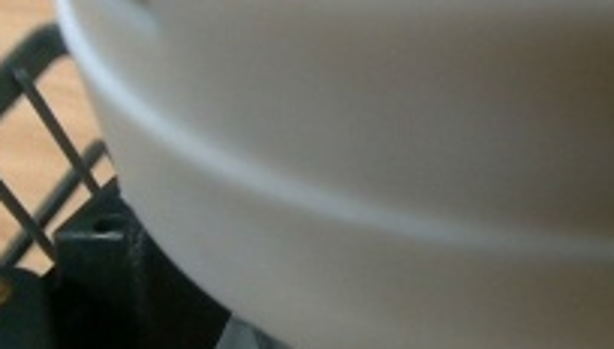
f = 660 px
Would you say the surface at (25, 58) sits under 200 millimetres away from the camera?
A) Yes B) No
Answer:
A
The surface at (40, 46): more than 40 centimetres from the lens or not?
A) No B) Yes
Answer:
A
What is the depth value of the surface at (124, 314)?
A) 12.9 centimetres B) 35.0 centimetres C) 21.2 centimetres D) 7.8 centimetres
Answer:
D
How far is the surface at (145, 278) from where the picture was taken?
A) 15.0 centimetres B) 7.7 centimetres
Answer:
B
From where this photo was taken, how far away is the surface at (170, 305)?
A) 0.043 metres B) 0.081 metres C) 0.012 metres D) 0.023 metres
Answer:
B
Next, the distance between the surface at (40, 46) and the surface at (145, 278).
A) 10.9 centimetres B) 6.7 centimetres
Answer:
A
